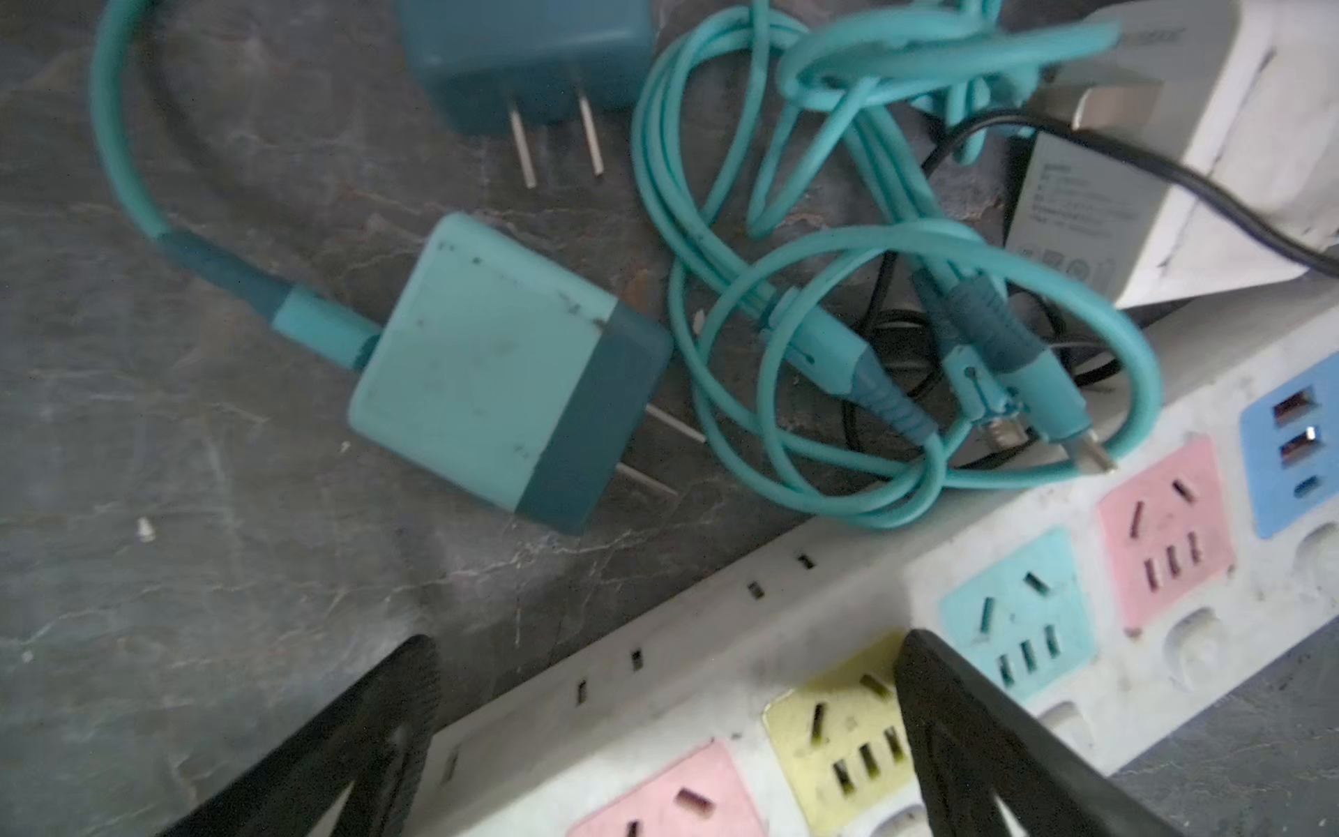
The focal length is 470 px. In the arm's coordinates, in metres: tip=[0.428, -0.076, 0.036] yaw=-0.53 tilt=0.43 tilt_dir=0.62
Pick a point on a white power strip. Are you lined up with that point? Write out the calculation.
White power strip: at (688, 636)
Going straight down, the gripper lands at: (665, 666)
Offset right in the image: about 0.006 m
Offset up in the image: about 0.001 m
Image right, in the arm's axes = (cos(yaw), sin(yaw)) = (cos(-0.53), sin(-0.53)) = (0.863, -0.506)
Image up, in the arm's axes = (-sin(yaw), cos(yaw)) = (0.506, 0.863)
Move = offset right * image right + offset up * image up = 0.006 * (0.863, -0.506) + 0.001 * (0.506, 0.863) = (0.006, -0.002) m
Target = tip + move = (0.428, -0.076) + (0.006, -0.002) = (0.434, -0.078) m
Length of the move = sqrt(0.006^2 + (-0.002)^2) = 0.006 m
Lined up (within 0.02 m)? 0.006 < 0.02, so yes
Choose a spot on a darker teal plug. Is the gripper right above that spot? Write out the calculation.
Darker teal plug: at (528, 57)
Going straight down, the gripper lands at: (665, 666)
Offset right in the image: about -0.023 m
Offset up in the image: about 0.105 m
Image right, in the arm's axes = (cos(yaw), sin(yaw)) = (cos(-0.53), sin(-0.53)) = (0.863, -0.506)
Image up, in the arm's axes = (-sin(yaw), cos(yaw)) = (0.506, 0.863)
Move = offset right * image right + offset up * image up = -0.023 * (0.863, -0.506) + 0.105 * (0.506, 0.863) = (0.033, 0.102) m
Target = tip + move = (0.428, -0.076) + (0.033, 0.102) = (0.461, 0.026) m
Length of the move = sqrt(0.033^2 + 0.102^2) = 0.107 m
Lined up (within 0.02 m)? 0.107 >= 0.02, so no
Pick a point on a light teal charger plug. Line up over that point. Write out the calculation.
Light teal charger plug: at (500, 371)
Going straight down, the gripper lands at: (665, 666)
Offset right in the image: about -0.029 m
Offset up in the image: about 0.056 m
Image right, in the arm's axes = (cos(yaw), sin(yaw)) = (cos(-0.53), sin(-0.53)) = (0.863, -0.506)
Image up, in the arm's axes = (-sin(yaw), cos(yaw)) = (0.506, 0.863)
Move = offset right * image right + offset up * image up = -0.029 * (0.863, -0.506) + 0.056 * (0.506, 0.863) = (0.003, 0.063) m
Target = tip + move = (0.428, -0.076) + (0.003, 0.063) = (0.431, -0.013) m
Length of the move = sqrt(0.003^2 + 0.063^2) = 0.063 m
Already lined up (within 0.02 m)? 0.063 >= 0.02, so no
